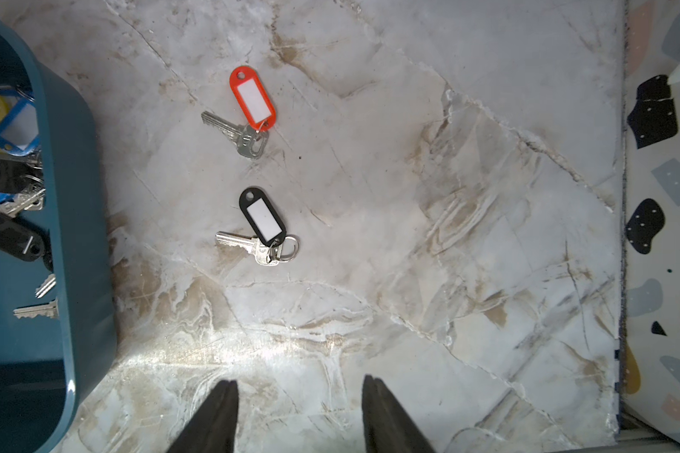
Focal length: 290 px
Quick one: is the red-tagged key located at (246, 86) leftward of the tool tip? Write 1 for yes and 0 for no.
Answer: 1
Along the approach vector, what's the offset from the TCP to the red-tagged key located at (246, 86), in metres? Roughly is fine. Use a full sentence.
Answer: Only counting the approach direction, the red-tagged key located at (246, 86) is forward of the fingertip plane by 0.18 m.
